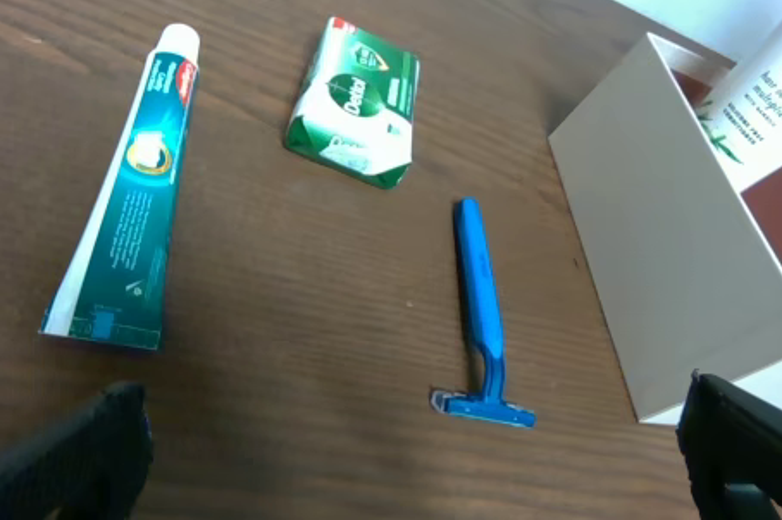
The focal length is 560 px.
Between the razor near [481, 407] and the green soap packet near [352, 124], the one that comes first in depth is the razor.
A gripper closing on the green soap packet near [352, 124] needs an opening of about 2.1 inches.
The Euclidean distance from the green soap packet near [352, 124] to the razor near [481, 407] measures 5.2 inches.
